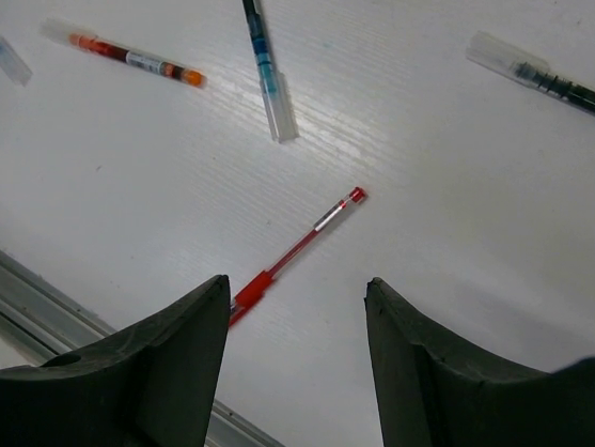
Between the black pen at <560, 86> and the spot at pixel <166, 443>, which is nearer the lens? spot at pixel <166, 443>
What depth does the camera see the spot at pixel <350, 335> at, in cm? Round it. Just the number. 27
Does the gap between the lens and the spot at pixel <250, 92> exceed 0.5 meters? No
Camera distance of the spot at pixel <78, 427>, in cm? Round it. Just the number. 6
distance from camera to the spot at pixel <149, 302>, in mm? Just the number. 320
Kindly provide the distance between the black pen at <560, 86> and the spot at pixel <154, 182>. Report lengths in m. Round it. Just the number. 0.27
